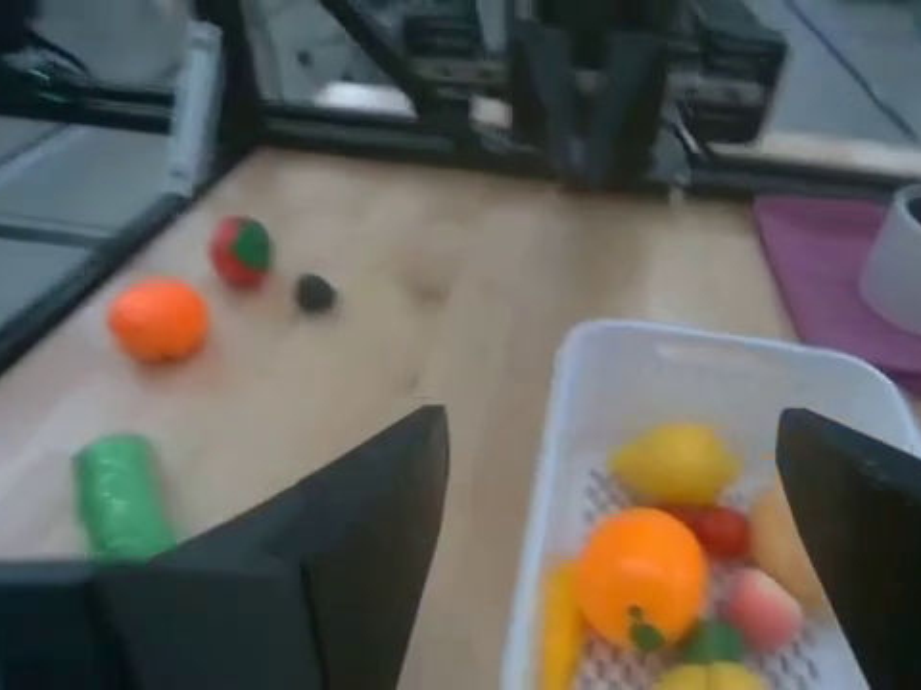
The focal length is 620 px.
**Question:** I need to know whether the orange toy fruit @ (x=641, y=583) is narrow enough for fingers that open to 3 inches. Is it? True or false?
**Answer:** true

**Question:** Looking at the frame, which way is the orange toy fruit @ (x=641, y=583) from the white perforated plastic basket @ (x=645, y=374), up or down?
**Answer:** down

